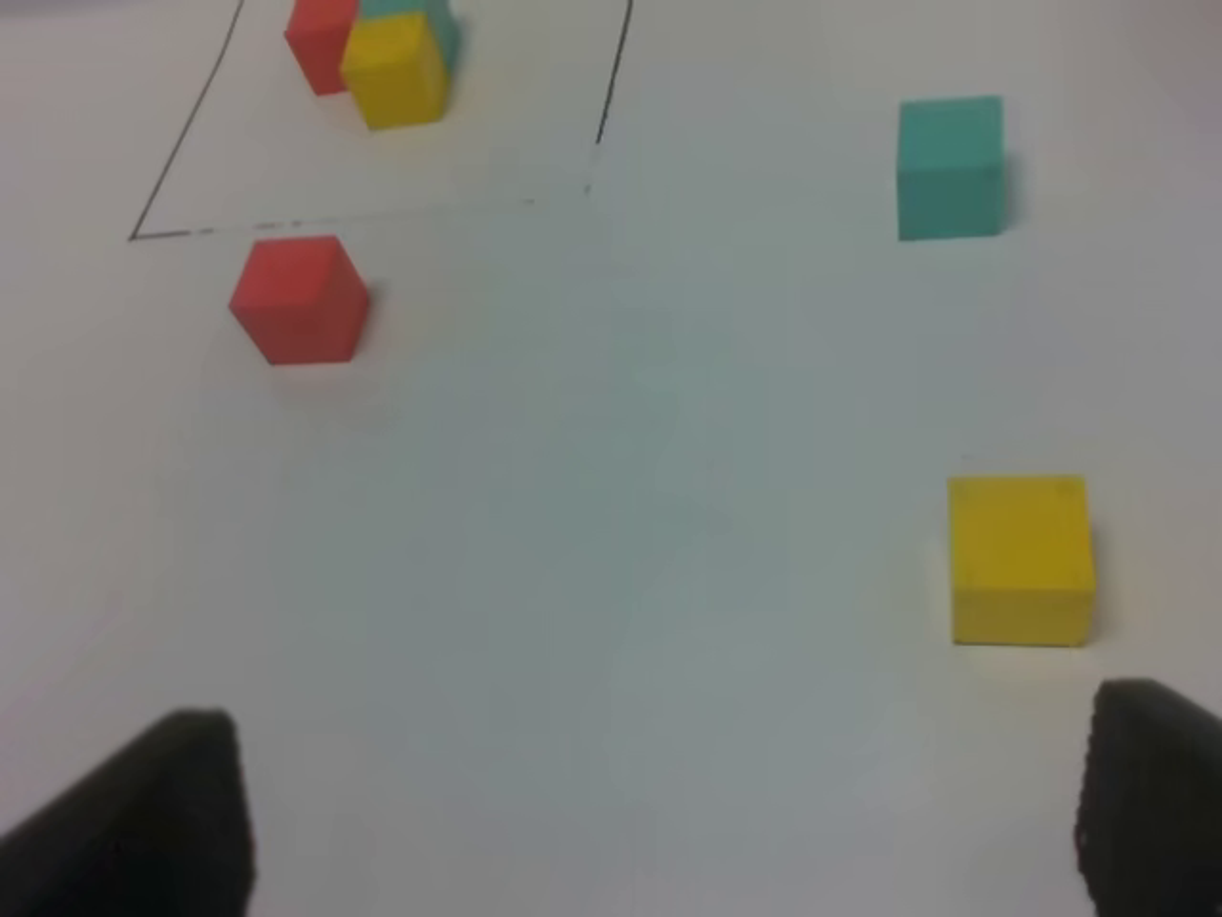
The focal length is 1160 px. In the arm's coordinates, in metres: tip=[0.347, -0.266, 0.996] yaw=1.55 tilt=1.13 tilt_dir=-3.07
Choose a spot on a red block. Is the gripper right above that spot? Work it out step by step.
Red block: pixel (298, 304)
Spot straight below the gripper: below the picture
Error right in the picture: about -0.147 m
Error up in the picture: about 0.289 m
Picture right, in the arm's axes = (cos(yaw), sin(yaw)) = (cos(1.55), sin(1.55)) = (0.021, 1.000)
Picture up, in the arm's axes = (-sin(yaw), cos(yaw)) = (-1.000, 0.021)
Move = error right * picture right + error up * picture up = -0.147 * (0.021, 1.000) + 0.289 * (-1.000, 0.021) = (-0.292, -0.141) m
Goal = tip + move = (0.347, -0.266) + (-0.292, -0.141) = (0.055, -0.407) m
Distance to move = sqrt((-0.292)^2 + (-0.141)^2) = 0.324 m
Lined up (within 0.02 m)? 0.324 >= 0.02, so no
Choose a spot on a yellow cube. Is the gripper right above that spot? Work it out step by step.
Yellow cube: pixel (1020, 530)
Spot straight below the gripper: below the picture
Error right in the picture: about 0.092 m
Error up in the picture: about 0.151 m
Picture right, in the arm's axes = (cos(yaw), sin(yaw)) = (cos(1.55), sin(1.55)) = (0.021, 1.000)
Picture up, in the arm's axes = (-sin(yaw), cos(yaw)) = (-1.000, 0.021)
Move = error right * picture right + error up * picture up = 0.092 * (0.021, 1.000) + 0.151 * (-1.000, 0.021) = (-0.149, 0.095) m
Goal = tip + move = (0.347, -0.266) + (-0.149, 0.095) = (0.198, -0.171) m
Distance to move = sqrt((-0.149)^2 + 0.095^2) = 0.177 m
Lined up (within 0.02 m)? 0.177 >= 0.02, so no
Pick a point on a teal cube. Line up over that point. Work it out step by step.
Teal cube: pixel (951, 138)
Spot straight below the gripper: below the picture
Error right in the picture: about 0.106 m
Error up in the picture: about 0.323 m
Picture right, in the arm's axes = (cos(yaw), sin(yaw)) = (cos(1.55), sin(1.55)) = (0.021, 1.000)
Picture up, in the arm's axes = (-sin(yaw), cos(yaw)) = (-1.000, 0.021)
Move = error right * picture right + error up * picture up = 0.106 * (0.021, 1.000) + 0.323 * (-1.000, 0.021) = (-0.321, 0.113) m
Goal = tip + move = (0.347, -0.266) + (-0.321, 0.113) = (0.026, -0.153) m
Distance to move = sqrt((-0.321)^2 + 0.113^2) = 0.340 m
Lined up to begin with (within 0.02 m)? 0.340 >= 0.02, so no
